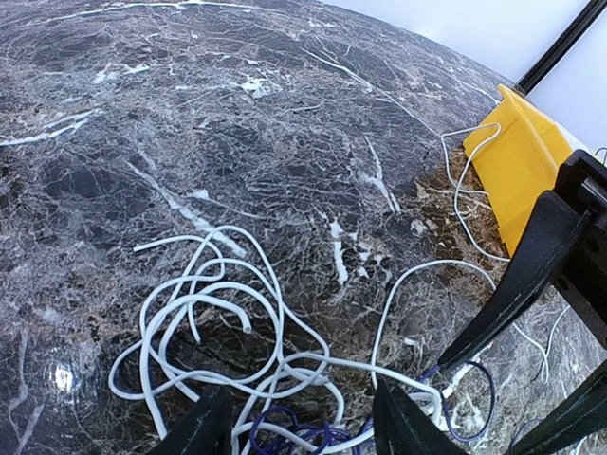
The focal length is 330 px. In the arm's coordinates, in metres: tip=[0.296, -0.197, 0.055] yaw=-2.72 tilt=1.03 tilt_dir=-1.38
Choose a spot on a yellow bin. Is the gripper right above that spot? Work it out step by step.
Yellow bin: at (517, 166)
Spot straight below the gripper: (266, 404)
Gap right in the image ≈ 0.197 m
Gap up in the image ≈ 0.164 m
Image right, in the arm's axes = (cos(yaw), sin(yaw)) = (cos(-2.72), sin(-2.72)) = (-0.912, -0.409)
Image up, in the arm's axes = (-sin(yaw), cos(yaw)) = (0.409, -0.912)
Move = gap right × image right + gap up × image up = 0.197 × (-0.912, -0.409) + 0.164 × (0.409, -0.912) = (-0.113, -0.230) m
Goal = tip + move = (0.296, -0.197) + (-0.113, -0.230) = (0.183, -0.427) m
Distance to move = √((-0.113)² + (-0.230)²) = 0.256 m
Lined up (within 0.02 m)? 0.256 ≥ 0.02, so no
